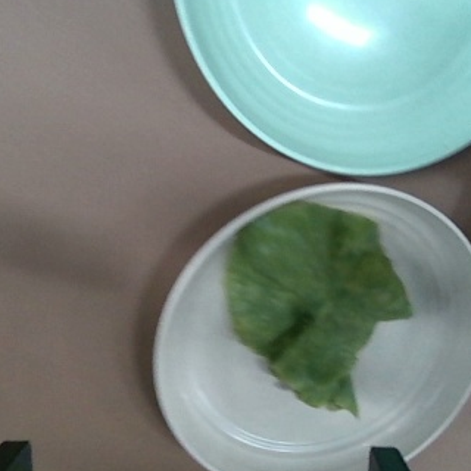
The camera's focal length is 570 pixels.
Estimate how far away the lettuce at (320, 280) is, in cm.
32.8
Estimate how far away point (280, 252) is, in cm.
29.6
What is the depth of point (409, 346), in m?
0.357
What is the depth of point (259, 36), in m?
0.273
